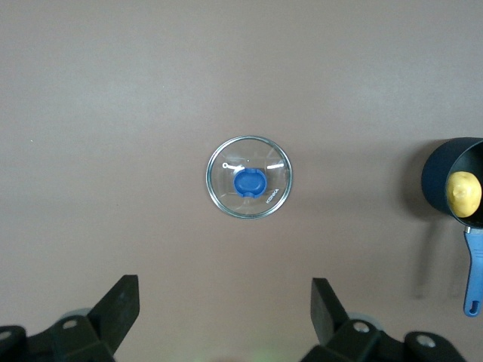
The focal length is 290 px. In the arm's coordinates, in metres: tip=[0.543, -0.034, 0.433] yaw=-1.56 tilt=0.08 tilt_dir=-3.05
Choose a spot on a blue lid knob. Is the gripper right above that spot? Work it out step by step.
Blue lid knob: pixel (250, 180)
Where the gripper would land: (237, 184)
Offset right in the image ≈ 0.025 m
Offset up in the image ≈ 0.008 m
Image right, in the arm's axes = (cos(yaw), sin(yaw)) = (cos(-1.56), sin(-1.56)) = (0.011, -1.000)
Image up, in the arm's axes = (-sin(yaw), cos(yaw)) = (1.000, 0.011)
Move = offset right · image right + offset up · image up = 0.025 · (0.011, -1.000) + 0.008 · (1.000, 0.011) = (0.008, -0.025) m
New position = tip + move = (0.543, -0.034) + (0.008, -0.025) = (0.551, -0.059) m
Distance to move = √(0.008² + (-0.025)²) = 0.026 m
Lined up (within 0.02 m)? 0.026 ≥ 0.02, so no
